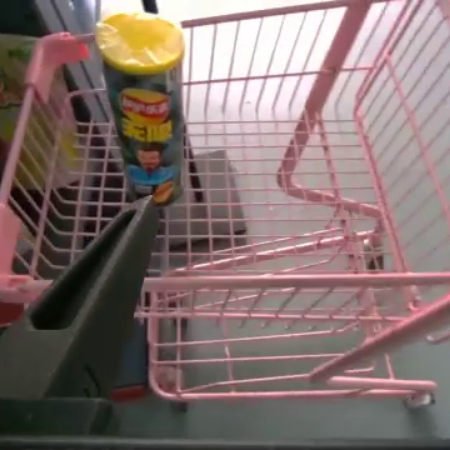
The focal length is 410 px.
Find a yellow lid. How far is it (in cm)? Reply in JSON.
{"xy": [138, 38], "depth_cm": 34.4}
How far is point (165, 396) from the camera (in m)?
0.860
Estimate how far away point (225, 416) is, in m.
0.975
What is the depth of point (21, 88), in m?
0.516
